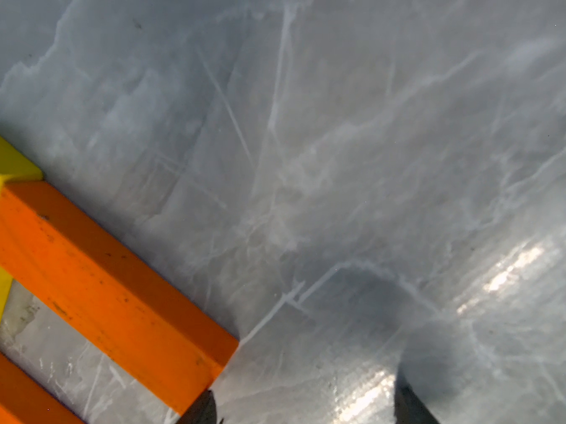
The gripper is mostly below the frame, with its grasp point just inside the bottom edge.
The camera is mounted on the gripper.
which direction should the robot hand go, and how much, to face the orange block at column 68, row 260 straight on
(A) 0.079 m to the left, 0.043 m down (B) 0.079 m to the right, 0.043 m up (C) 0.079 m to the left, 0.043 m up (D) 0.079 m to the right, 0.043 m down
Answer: (C) 0.079 m to the left, 0.043 m up
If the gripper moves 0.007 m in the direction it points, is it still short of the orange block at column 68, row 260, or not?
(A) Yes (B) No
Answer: (A) Yes
